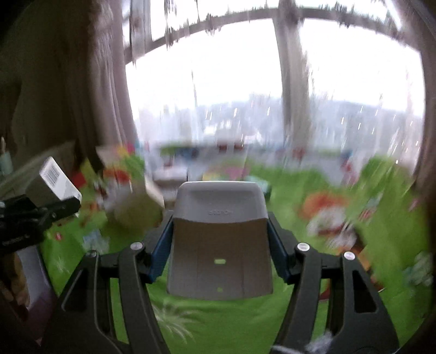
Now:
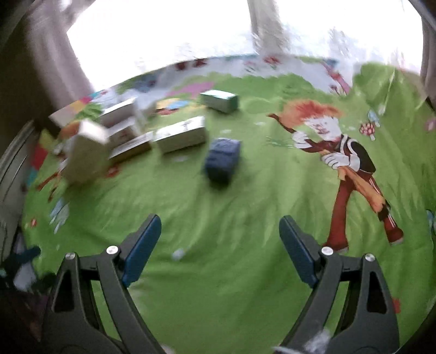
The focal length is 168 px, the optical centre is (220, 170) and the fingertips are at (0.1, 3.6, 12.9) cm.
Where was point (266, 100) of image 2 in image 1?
[292, 192]
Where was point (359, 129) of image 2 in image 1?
[359, 214]
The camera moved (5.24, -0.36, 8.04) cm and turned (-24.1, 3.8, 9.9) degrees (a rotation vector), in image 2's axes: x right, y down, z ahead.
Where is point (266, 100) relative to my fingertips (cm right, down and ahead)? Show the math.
In image 1: (292, 192)
Lens distortion: too large to triangulate
Depth by eye ≈ 27.1 cm
Right of the camera ≈ 8.3 cm
Down from the camera ≈ -12.5 cm
From the fingertips = (right, down, depth) - fingertips = (8.3, -12.5, 27.1) - (0.1, 3.6, 12.9) = (8.2, -16.1, 14.2) cm
Between the fingers? no
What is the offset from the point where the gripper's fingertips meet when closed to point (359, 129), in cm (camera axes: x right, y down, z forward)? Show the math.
In image 1: (359, 214)
Lens distortion: too large to triangulate
Depth by eye ≈ 18.6 cm
Right of the camera ≈ 21.5 cm
Down from the camera ≈ -6.4 cm
From the fingertips = (right, down, depth) - fingertips = (21.5, -6.4, 18.6) - (0.1, 3.6, 12.9) = (21.4, -10.0, 5.7) cm
Between the fingers? no
